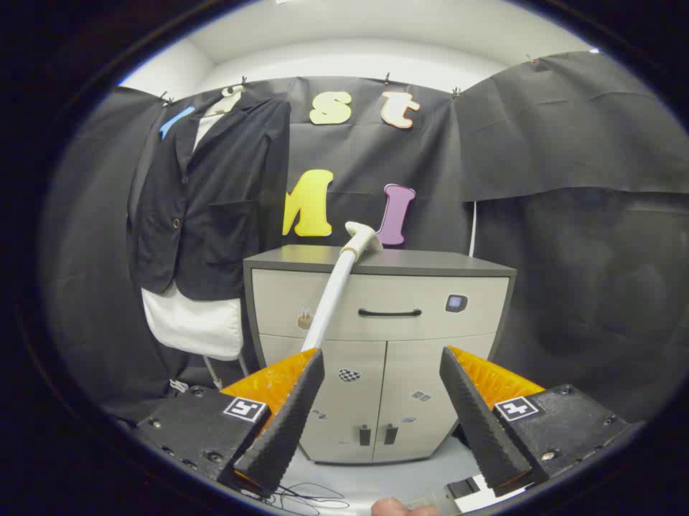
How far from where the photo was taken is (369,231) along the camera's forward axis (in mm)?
519

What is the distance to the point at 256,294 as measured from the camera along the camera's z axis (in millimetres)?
400

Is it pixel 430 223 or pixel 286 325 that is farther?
pixel 430 223

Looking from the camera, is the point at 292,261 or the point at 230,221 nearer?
the point at 292,261

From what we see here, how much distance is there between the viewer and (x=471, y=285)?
1.294 ft

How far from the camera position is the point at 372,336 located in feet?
1.350

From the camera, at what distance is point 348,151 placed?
90.9 cm

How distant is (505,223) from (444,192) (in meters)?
0.339

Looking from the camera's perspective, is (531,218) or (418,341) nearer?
(418,341)

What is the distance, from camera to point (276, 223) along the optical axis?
566mm

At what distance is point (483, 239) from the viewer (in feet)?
2.893

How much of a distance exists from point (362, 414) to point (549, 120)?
1142 mm

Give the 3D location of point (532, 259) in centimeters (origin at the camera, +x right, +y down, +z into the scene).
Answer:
(63.6, 0.4, 60.2)

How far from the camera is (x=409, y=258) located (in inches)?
20.18

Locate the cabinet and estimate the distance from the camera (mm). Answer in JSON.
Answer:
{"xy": [379, 336], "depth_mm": 411}

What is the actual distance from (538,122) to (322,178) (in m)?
0.870

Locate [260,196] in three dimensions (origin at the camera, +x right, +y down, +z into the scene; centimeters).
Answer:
(-20.1, -16.1, 49.6)

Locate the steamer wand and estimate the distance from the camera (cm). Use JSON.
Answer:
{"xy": [339, 287], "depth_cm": 33.5}

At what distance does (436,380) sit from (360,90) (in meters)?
1.385

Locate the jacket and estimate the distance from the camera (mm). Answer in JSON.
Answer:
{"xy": [207, 201], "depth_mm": 452}
